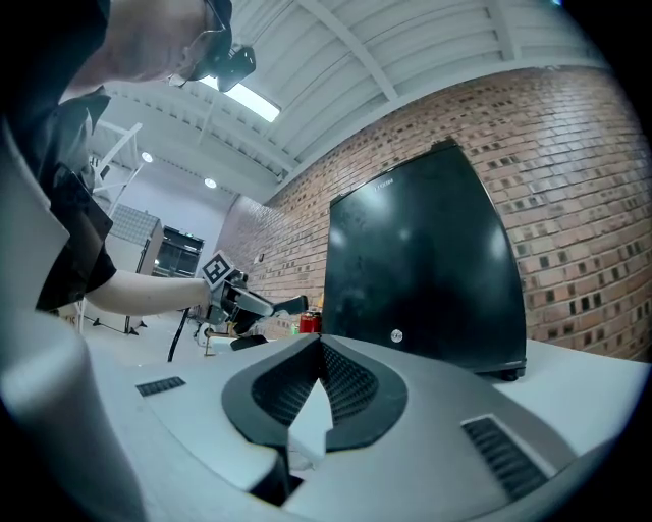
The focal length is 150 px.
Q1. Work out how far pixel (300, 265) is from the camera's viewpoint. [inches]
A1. Around 46.7 inches.

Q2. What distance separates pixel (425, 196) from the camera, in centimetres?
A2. Around 27.2 centimetres.

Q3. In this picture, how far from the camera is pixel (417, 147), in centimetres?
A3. Around 75.6 centimetres.

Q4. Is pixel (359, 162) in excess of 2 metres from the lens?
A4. No.

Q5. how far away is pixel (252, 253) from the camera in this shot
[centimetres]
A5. Around 203.1 centimetres.

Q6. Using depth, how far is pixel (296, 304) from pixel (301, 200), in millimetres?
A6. Around 1414 millimetres.

